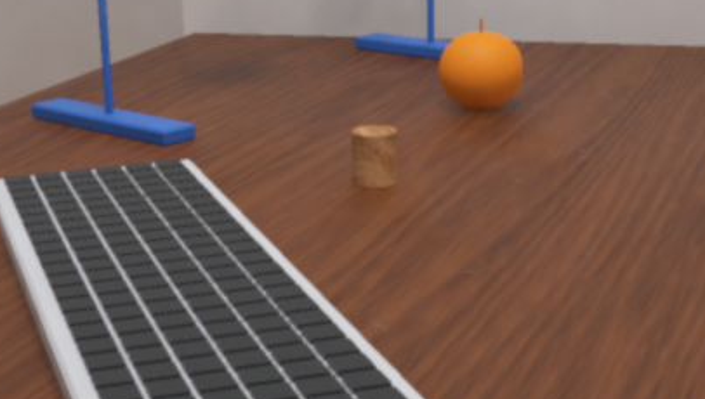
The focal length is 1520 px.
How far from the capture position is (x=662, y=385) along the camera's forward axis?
63.3cm

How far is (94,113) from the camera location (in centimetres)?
112.4

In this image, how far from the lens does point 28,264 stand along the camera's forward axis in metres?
0.76

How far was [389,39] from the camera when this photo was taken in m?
1.41

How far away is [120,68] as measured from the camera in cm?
136.9

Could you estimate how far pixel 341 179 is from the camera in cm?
96.6

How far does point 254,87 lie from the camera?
4.147 ft

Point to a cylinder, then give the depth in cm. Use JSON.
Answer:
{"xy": [374, 156], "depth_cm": 93.6}

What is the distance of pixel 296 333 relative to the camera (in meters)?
0.65
